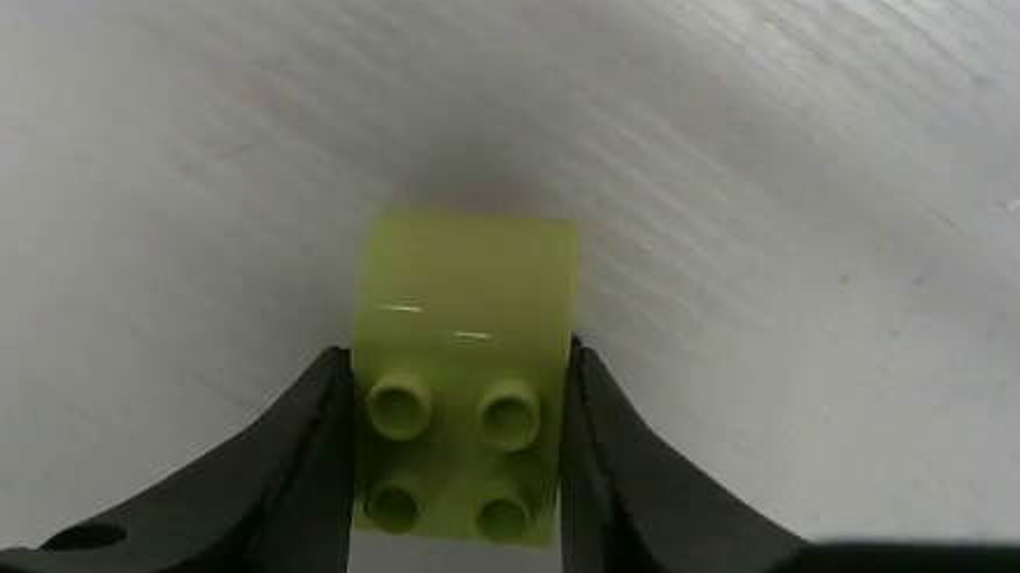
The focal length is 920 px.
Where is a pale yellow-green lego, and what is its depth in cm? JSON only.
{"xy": [464, 320], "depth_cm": 12.7}
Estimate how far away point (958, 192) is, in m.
0.14
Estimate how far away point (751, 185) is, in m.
0.14
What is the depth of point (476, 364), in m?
0.13
